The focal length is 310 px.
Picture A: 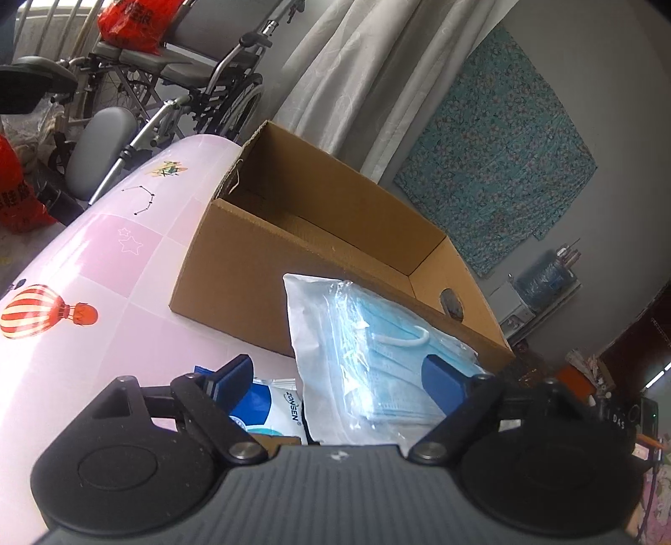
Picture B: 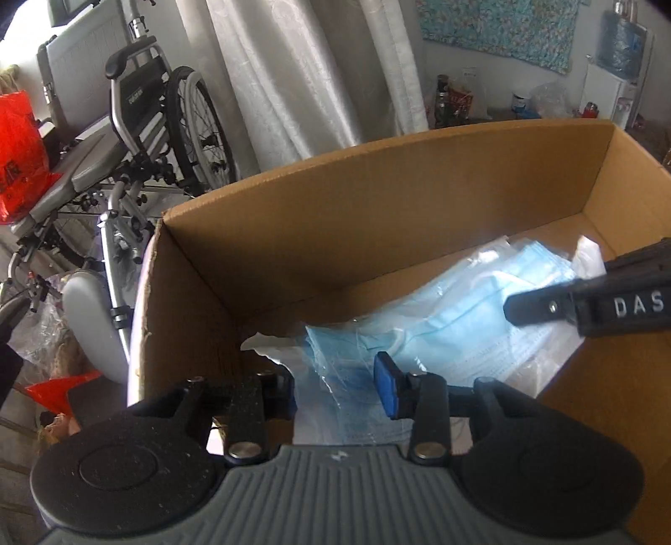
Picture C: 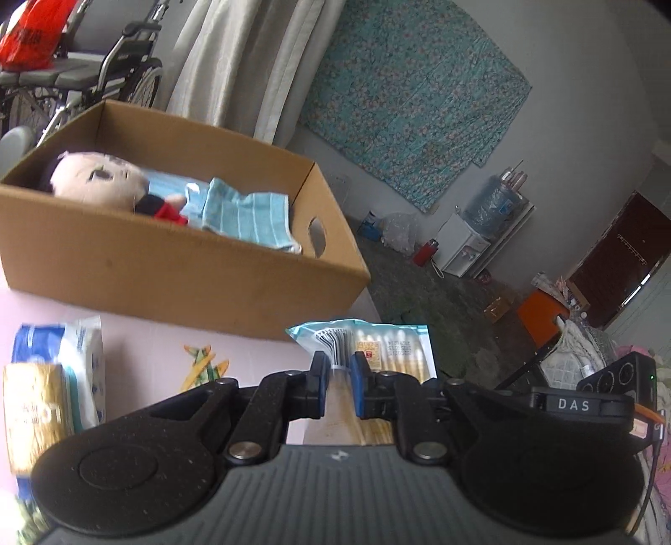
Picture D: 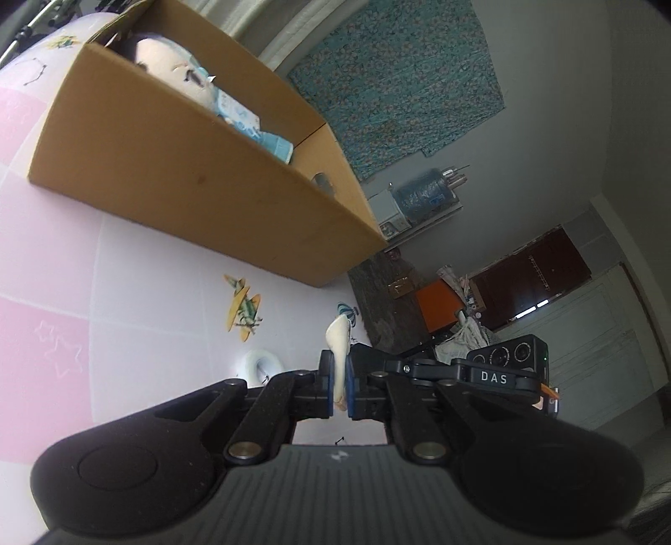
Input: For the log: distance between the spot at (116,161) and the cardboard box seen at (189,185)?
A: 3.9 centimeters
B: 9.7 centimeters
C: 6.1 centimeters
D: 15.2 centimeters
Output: C: 6.1 centimeters
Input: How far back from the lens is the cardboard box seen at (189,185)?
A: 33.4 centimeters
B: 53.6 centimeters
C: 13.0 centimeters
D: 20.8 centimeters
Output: D: 20.8 centimeters
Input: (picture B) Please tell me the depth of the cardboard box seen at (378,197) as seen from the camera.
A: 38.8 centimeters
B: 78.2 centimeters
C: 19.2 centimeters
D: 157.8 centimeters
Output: C: 19.2 centimeters
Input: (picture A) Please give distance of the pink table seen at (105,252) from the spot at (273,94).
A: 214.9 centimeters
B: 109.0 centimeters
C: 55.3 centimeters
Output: B: 109.0 centimeters
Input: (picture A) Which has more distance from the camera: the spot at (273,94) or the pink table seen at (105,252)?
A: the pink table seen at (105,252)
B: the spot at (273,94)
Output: B: the spot at (273,94)
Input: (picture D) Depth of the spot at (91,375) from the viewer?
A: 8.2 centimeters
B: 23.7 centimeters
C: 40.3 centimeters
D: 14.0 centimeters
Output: D: 14.0 centimeters
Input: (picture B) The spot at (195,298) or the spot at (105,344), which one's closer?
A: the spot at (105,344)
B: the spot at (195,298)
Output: B: the spot at (195,298)
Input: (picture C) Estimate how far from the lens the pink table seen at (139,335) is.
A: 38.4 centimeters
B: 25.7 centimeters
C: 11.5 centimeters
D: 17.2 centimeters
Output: B: 25.7 centimeters
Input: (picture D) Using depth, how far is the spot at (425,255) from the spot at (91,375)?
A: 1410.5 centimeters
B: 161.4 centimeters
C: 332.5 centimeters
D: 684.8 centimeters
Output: C: 332.5 centimeters
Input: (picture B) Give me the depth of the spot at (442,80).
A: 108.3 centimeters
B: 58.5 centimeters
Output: A: 108.3 centimeters
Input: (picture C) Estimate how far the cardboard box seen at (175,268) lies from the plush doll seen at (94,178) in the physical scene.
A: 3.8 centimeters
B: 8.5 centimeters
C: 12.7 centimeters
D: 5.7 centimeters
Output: C: 12.7 centimeters
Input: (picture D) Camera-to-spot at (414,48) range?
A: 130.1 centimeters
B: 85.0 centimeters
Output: A: 130.1 centimeters
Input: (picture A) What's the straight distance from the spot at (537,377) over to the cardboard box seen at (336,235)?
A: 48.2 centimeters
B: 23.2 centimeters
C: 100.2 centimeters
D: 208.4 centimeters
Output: D: 208.4 centimeters
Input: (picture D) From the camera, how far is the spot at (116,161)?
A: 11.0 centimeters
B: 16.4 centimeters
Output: B: 16.4 centimeters
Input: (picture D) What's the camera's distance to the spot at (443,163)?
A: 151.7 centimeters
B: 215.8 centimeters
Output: B: 215.8 centimeters
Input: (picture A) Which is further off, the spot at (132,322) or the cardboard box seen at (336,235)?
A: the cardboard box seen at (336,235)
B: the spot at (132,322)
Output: A: the cardboard box seen at (336,235)
